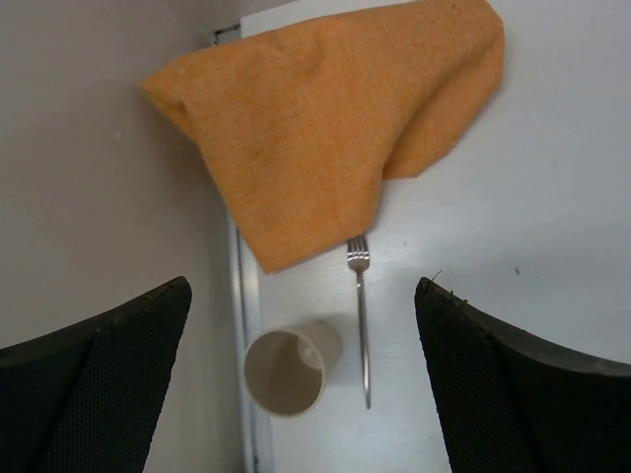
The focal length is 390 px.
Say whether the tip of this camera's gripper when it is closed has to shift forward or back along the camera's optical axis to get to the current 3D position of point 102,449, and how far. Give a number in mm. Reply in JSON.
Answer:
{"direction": "back", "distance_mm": 61}

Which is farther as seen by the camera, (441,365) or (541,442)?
(441,365)

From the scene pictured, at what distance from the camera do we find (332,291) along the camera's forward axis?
49.2 cm

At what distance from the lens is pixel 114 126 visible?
1.314ft

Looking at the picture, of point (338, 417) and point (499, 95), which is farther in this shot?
point (338, 417)

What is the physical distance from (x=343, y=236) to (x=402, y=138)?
131 mm

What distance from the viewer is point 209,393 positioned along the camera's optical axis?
0.501 m

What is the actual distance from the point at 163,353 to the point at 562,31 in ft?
1.713

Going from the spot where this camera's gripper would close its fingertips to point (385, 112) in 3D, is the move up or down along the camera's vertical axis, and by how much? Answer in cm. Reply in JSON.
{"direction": "up", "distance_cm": 15.0}

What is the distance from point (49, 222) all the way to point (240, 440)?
15.43 inches

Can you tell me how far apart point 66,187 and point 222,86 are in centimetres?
18.0

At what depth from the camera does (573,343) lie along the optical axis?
16.14 inches

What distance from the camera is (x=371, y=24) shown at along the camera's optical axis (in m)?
0.405

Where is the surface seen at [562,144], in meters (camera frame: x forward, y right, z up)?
(0.423, 0.273, 0.106)

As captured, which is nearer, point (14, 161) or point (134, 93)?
point (14, 161)

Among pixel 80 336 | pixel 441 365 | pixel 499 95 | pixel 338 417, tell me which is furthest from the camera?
pixel 338 417

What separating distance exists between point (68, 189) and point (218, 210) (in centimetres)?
24.2

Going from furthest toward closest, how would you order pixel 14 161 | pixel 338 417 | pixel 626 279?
pixel 338 417 → pixel 626 279 → pixel 14 161

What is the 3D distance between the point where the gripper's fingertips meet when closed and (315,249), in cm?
32.0

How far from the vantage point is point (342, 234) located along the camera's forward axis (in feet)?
1.491

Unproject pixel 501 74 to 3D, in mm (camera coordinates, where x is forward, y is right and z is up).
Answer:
(414, 200, 179)

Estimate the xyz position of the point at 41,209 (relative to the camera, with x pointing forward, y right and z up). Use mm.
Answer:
(315, -225, 25)

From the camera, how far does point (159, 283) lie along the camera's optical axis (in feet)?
1.442

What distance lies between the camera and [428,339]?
129 millimetres

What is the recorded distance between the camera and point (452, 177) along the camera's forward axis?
0.457 metres

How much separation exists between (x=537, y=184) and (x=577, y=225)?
0.194 feet

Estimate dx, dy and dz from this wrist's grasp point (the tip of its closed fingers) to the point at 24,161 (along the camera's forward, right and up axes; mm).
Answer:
(156, -227, 80)
